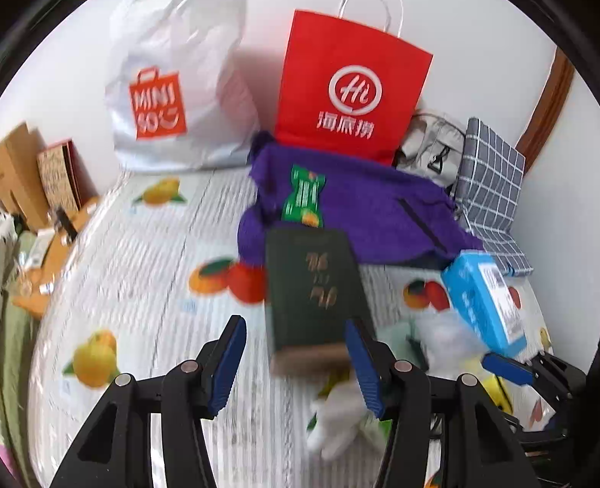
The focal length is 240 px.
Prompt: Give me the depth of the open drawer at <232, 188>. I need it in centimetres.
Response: no open drawer in view

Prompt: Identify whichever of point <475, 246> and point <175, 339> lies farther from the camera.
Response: point <475, 246>

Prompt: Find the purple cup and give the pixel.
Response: no purple cup visible

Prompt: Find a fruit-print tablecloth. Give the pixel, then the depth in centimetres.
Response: <147, 271>, 21.7 cm

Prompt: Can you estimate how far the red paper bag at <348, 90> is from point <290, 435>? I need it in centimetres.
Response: 43.4

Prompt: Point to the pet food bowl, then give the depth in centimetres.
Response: not in the image

